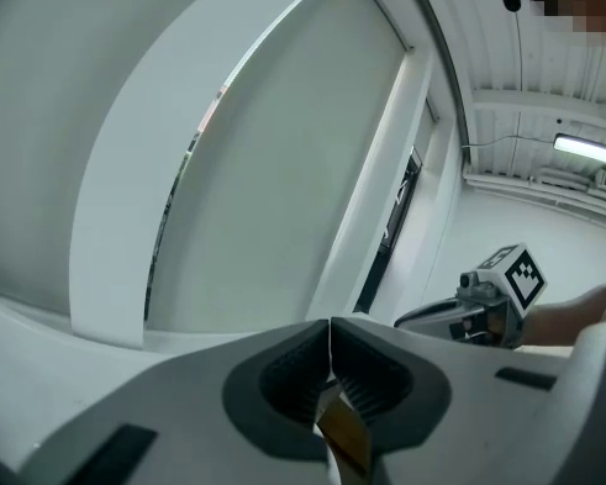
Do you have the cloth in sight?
Nope

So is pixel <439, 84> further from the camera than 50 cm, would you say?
Yep

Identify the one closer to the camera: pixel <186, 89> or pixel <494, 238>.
Closer: pixel <186, 89>

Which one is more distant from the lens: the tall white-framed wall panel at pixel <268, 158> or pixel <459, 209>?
I think pixel <459, 209>.

